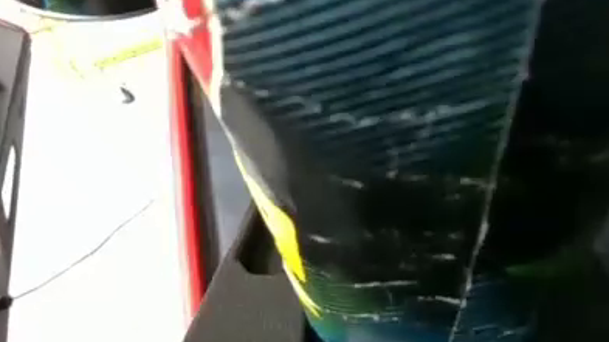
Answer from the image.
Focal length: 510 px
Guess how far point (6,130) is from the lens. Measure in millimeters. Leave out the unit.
442

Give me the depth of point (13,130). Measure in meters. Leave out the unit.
0.45

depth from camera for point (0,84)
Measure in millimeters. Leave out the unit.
465

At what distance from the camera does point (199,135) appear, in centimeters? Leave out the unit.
24

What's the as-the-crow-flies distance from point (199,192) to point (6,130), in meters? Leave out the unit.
0.30

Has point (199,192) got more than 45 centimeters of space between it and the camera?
no

